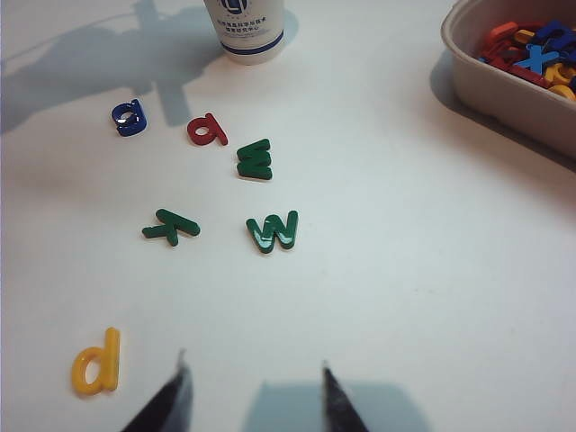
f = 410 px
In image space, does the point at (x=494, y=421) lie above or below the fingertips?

Below

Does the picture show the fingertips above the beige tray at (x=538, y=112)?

No

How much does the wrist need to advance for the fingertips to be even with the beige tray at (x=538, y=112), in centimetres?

17.9 cm

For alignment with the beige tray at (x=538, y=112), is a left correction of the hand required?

No

